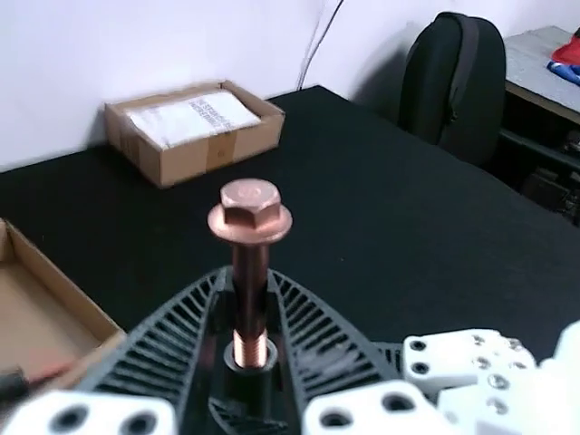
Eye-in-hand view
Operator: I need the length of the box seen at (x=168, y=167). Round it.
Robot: Roughly 20 cm
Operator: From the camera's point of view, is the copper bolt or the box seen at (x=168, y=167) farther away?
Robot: The box
